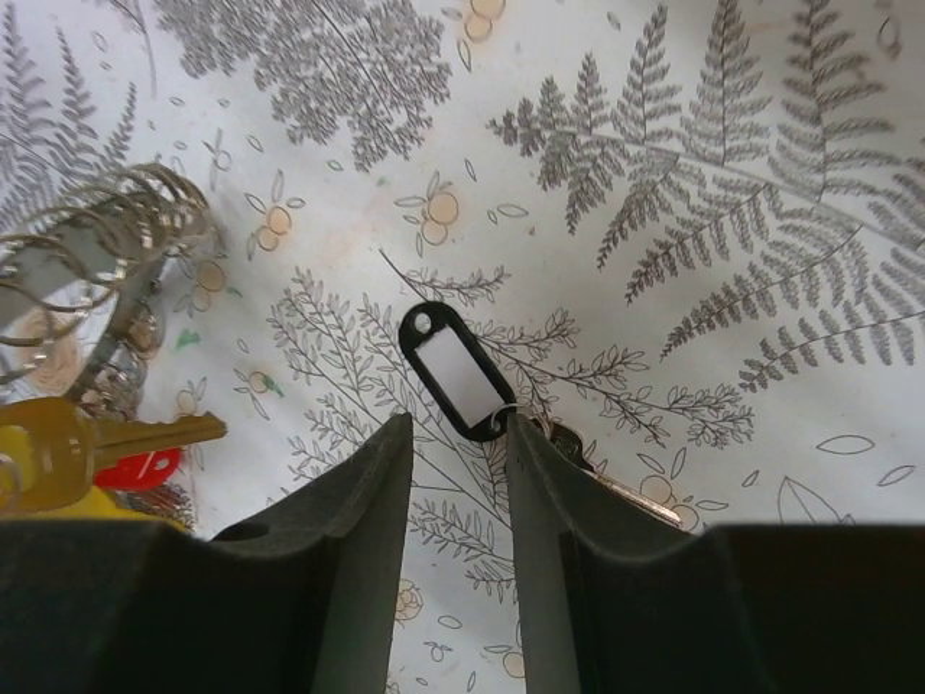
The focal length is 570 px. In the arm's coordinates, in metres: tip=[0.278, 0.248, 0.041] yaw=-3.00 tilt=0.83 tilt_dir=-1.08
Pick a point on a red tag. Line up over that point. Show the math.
Red tag: at (146, 470)
Going straight down, the gripper lands at: (491, 405)
Offset right in the picture ≈ -0.135 m
Offset up in the picture ≈ -0.034 m
Picture right, in the arm's axes = (cos(yaw), sin(yaw)) = (cos(-3.00), sin(-3.00)) = (-0.990, -0.141)
Picture up, in the arm's axes = (-sin(yaw), cos(yaw)) = (0.141, -0.990)
Move = offset right × picture right + offset up × picture up = -0.135 × (-0.990, -0.141) + (-0.034) × (0.141, -0.990) = (0.129, 0.053) m
New position = tip + move = (0.278, 0.248) + (0.129, 0.053) = (0.407, 0.301) m
Distance to move = √(0.129² + 0.053²) = 0.139 m
Already lined up (within 0.02 m)? 0.139 ≥ 0.02, so no
